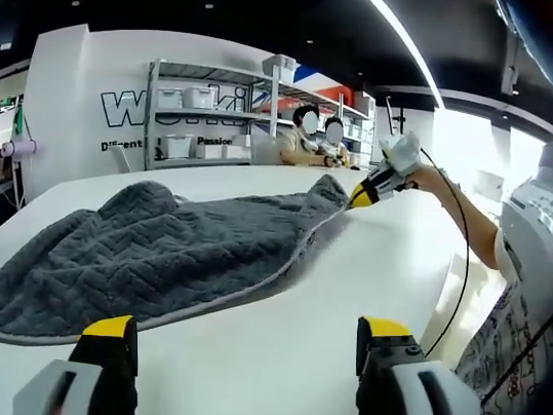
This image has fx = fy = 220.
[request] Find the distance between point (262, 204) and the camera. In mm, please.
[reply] 477 mm
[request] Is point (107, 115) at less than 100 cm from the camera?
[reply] No
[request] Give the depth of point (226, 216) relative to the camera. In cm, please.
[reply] 37.3 cm
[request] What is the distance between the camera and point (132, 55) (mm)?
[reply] 1920 mm
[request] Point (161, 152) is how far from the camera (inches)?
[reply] 92.9 in
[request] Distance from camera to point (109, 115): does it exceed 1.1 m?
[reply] Yes
